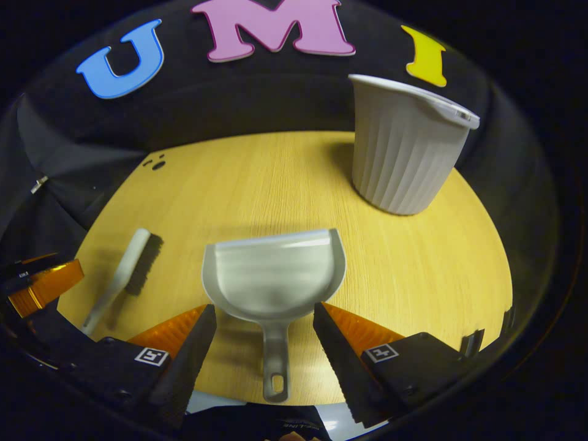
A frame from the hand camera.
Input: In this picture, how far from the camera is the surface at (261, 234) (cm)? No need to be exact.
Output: Looks like 32 centimeters.
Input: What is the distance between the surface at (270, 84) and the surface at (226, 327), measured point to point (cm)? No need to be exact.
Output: They're about 58 centimeters apart.
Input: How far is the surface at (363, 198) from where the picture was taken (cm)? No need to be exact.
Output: I'd say 36 centimeters.
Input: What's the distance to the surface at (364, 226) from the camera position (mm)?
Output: About 322 millimeters from the camera.
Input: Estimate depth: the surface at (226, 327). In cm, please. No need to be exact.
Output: That's 22 centimeters.
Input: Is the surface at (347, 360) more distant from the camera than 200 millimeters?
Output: nope
